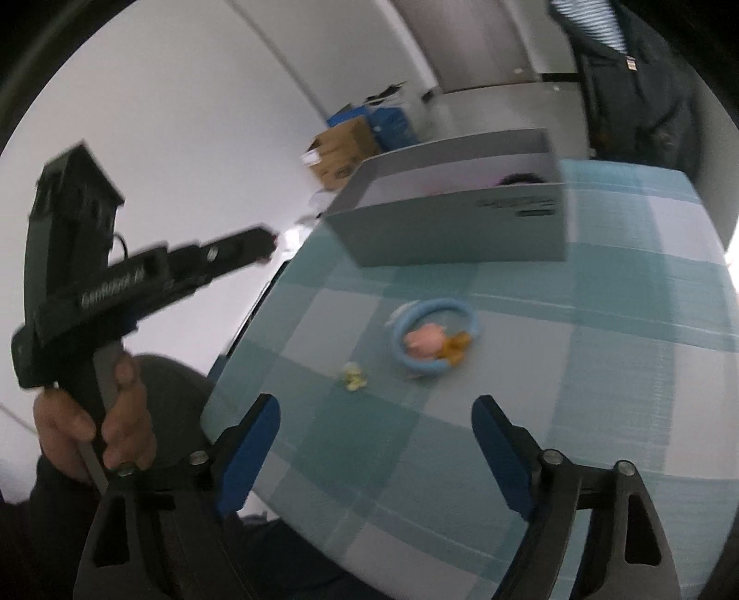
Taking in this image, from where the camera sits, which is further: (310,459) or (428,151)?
(428,151)

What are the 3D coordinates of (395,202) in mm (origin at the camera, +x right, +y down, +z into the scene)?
(13, -79, 180)

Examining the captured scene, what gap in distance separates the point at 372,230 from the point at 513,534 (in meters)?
0.22

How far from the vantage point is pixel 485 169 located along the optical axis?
219mm

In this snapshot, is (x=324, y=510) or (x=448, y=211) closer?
(x=324, y=510)

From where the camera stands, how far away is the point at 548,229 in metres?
0.15

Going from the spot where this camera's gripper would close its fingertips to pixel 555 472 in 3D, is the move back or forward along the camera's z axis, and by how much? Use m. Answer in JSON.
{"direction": "back", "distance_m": 0.071}

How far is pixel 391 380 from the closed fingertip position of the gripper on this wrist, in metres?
0.05

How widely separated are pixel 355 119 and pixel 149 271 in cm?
120.0

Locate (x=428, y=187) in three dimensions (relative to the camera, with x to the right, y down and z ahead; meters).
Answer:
(0.052, -0.134, 0.261)

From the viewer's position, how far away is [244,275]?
1.00 meters

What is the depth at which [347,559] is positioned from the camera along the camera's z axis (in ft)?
0.39

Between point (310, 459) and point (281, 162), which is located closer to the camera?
point (310, 459)

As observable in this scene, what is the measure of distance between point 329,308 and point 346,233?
0.07 meters

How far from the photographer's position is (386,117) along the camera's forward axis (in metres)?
1.06

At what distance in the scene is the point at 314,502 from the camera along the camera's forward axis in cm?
15.2

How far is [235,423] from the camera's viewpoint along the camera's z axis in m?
0.22

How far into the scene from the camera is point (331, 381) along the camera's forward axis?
7.96 inches

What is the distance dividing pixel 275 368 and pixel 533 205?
235 millimetres

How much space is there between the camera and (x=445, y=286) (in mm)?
203

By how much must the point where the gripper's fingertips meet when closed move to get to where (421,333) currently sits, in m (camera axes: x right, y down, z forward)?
(0.025, -0.029, 0.036)

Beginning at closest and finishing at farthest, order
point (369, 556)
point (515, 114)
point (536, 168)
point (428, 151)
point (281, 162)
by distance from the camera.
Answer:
point (369, 556)
point (536, 168)
point (428, 151)
point (281, 162)
point (515, 114)

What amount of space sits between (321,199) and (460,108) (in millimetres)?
1270

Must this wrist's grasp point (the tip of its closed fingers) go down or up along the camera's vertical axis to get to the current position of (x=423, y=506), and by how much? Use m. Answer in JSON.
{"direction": "down", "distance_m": 0.061}

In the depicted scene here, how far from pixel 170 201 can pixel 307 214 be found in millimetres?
601

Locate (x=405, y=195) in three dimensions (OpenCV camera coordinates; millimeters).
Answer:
(31, -132, 279)

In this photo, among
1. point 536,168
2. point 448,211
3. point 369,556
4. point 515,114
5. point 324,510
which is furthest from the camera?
point 515,114
